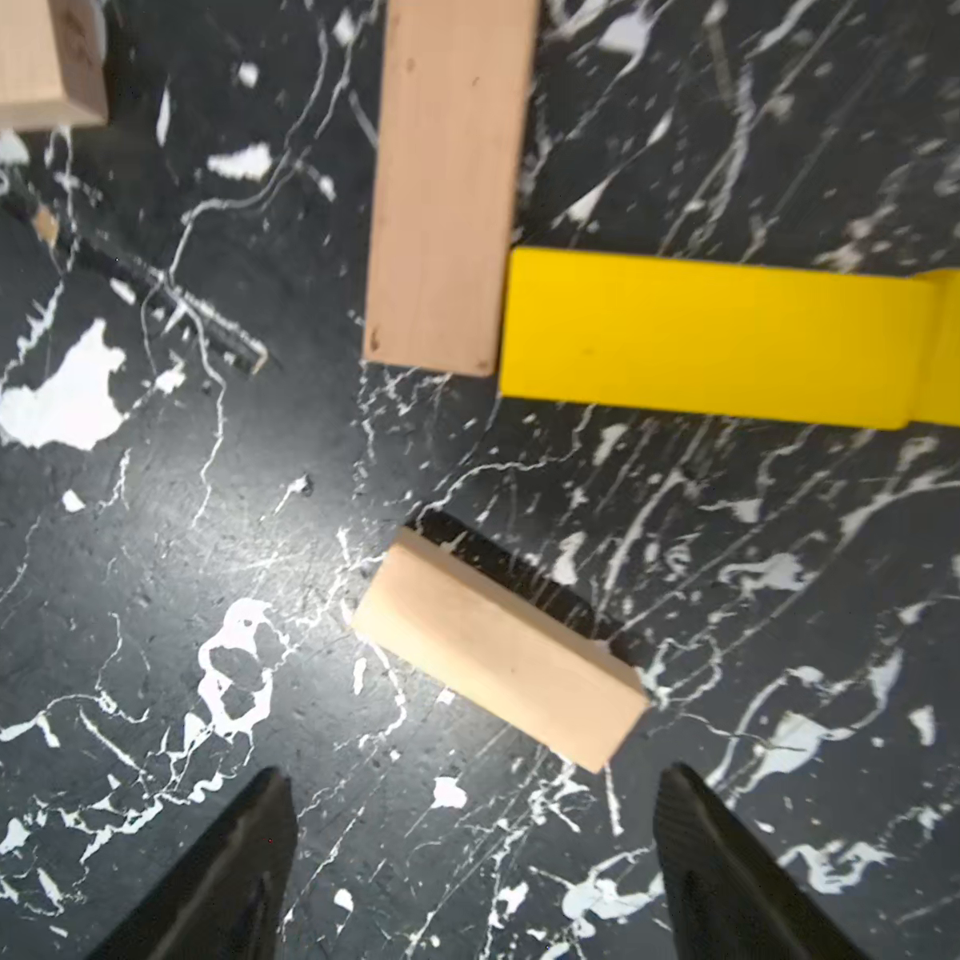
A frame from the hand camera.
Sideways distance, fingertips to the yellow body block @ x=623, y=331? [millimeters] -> 31 mm right
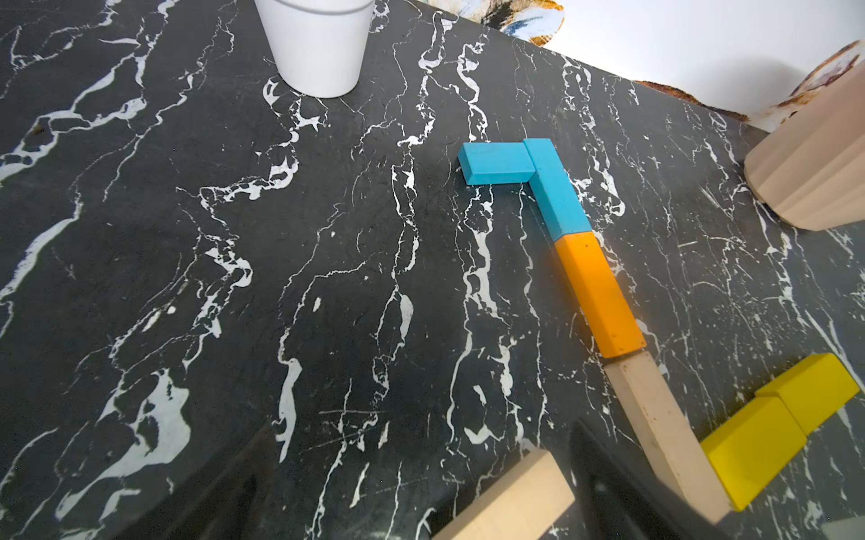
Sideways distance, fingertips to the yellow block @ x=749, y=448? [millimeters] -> 207 mm right
